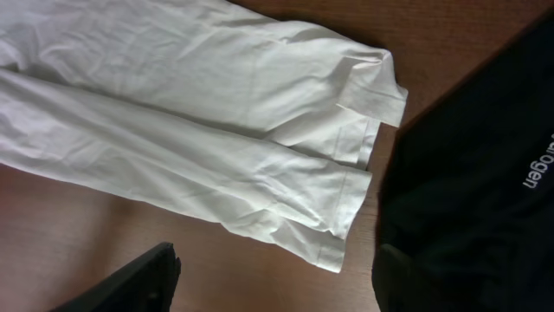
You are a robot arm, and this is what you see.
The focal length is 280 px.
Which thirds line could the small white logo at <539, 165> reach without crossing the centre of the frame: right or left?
right

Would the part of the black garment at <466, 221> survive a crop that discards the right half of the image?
no

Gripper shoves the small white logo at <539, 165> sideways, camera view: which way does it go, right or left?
right

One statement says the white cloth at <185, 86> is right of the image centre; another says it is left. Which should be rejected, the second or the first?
the first

